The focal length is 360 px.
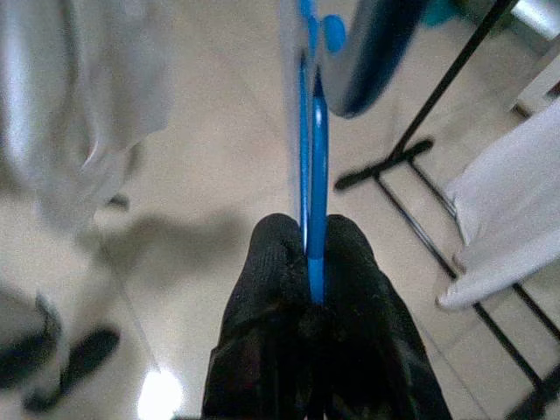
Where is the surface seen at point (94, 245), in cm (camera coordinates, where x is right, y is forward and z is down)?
(-44.3, 85.1, 9.2)

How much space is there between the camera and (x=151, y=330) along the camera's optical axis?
77.0cm

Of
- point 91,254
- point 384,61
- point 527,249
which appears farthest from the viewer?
point 91,254

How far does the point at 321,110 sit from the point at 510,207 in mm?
848

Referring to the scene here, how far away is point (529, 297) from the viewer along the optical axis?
895 millimetres

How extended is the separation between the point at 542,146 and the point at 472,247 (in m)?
0.262

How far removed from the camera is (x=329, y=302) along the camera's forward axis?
0.067m

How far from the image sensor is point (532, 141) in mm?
750

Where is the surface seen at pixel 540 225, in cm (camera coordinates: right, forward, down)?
(46.7, 62.0, 3.2)

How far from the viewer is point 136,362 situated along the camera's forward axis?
0.736 m

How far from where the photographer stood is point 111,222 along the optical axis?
0.882 metres

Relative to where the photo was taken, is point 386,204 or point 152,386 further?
point 386,204

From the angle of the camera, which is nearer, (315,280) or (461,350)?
(315,280)

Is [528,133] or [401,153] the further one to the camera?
[401,153]

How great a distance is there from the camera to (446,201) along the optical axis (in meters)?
1.002

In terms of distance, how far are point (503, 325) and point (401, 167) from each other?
1.594 feet

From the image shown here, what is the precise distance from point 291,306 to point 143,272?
0.843 metres

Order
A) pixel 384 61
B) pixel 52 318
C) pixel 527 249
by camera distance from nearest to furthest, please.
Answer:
pixel 384 61, pixel 52 318, pixel 527 249

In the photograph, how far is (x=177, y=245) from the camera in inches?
34.23

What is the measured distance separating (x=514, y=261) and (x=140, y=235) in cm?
82.1

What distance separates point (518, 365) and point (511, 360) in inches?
0.67

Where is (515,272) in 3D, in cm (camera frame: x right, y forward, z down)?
(47.6, 69.7, 13.0)

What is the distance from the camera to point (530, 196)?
71.2 cm
